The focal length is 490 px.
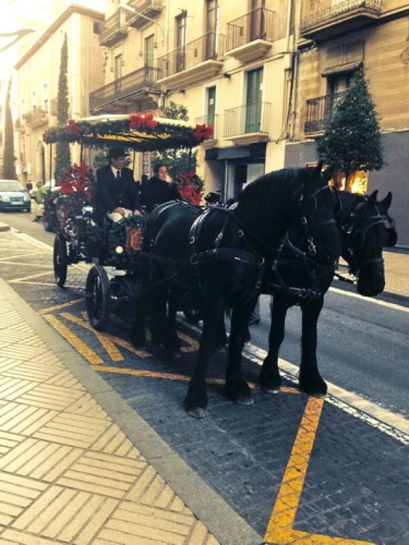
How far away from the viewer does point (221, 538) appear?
2.67 meters

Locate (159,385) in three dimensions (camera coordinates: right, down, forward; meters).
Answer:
(-0.44, 1.11, 4.77)

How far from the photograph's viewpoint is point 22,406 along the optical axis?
4125mm

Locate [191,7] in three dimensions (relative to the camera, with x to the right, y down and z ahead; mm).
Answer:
(-723, -14297, 26266)

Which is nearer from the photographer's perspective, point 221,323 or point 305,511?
point 305,511

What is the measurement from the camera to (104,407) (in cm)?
416

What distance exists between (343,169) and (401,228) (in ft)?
14.4

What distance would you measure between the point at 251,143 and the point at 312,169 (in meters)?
19.9

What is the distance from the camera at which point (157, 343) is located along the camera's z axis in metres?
5.92

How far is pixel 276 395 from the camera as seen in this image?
4668mm

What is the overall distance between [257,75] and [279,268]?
20908 millimetres

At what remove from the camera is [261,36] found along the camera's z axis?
868 inches

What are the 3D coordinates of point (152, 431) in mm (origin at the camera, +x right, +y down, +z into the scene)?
(-403, 1235, 3777)

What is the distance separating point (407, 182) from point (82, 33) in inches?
1304

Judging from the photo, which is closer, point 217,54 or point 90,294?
point 90,294

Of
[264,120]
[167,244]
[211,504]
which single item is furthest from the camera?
[264,120]

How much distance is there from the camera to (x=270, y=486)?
319cm

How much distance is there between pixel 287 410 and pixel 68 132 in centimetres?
546

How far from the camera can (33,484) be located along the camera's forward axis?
3068 millimetres

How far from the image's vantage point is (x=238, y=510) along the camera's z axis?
9.64 ft

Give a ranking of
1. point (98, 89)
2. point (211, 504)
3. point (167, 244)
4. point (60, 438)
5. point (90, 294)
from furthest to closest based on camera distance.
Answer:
point (98, 89)
point (90, 294)
point (167, 244)
point (60, 438)
point (211, 504)

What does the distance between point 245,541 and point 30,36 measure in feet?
203

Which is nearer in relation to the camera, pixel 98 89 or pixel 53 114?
pixel 98 89
